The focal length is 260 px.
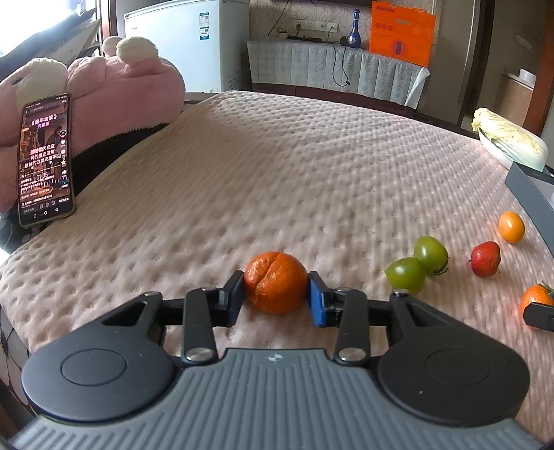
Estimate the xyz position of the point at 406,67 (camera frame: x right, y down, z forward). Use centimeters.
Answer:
(83.4, -95.9, 129.6)

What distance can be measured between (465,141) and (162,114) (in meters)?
0.549

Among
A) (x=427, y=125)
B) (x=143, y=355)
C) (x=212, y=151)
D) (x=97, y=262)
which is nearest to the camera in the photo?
(x=143, y=355)

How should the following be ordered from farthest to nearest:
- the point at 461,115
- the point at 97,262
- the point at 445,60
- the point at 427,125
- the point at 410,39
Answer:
the point at 461,115 → the point at 445,60 → the point at 410,39 → the point at 427,125 → the point at 97,262

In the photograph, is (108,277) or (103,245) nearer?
(108,277)

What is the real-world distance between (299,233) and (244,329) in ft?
0.302

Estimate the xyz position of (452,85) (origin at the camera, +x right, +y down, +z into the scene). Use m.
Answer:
(1.431, -1.069, 1.533)

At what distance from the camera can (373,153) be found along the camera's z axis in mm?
327

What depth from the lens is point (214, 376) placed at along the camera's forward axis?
0.051 metres

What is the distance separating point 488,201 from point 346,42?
184.0cm

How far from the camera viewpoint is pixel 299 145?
1.081ft

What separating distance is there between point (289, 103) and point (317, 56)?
1326 millimetres

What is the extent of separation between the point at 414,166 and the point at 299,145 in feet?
0.525

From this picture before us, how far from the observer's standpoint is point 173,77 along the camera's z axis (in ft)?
1.066

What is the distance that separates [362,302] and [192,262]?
0.431 ft

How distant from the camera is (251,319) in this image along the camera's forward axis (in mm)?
153

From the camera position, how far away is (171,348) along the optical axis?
127mm

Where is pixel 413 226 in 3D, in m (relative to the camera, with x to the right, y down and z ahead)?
(0.131, 0.009, 0.222)

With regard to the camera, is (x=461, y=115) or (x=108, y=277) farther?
(x=461, y=115)

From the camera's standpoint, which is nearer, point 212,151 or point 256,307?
point 256,307

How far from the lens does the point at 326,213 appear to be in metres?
0.230

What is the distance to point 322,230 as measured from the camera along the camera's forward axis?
0.703 ft

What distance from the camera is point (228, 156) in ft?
0.981
